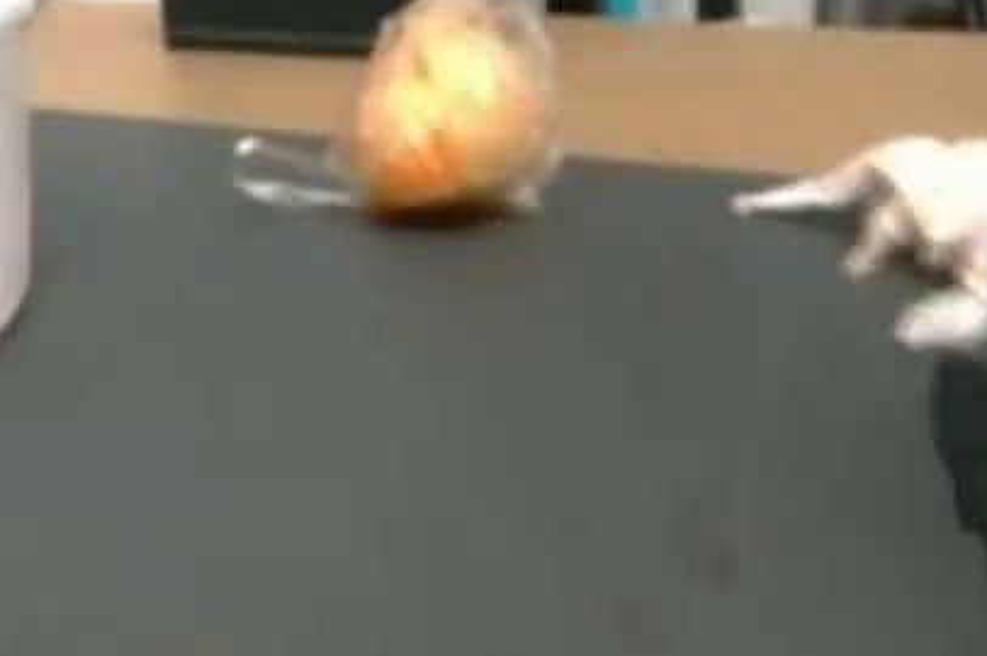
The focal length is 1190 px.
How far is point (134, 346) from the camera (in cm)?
42.6
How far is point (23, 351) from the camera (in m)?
0.431
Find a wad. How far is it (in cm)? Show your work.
Location: (932, 215)
Edges: (856, 276), (969, 136)
Span in the image = √((969 - 856)² + (276 - 136)²) = 180 px
Physical span ≈ 6.8 cm
Depth = focal length × physical span / span in the image = 1190 × 6.8 / 180 = 45.0 cm
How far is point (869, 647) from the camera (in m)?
0.270
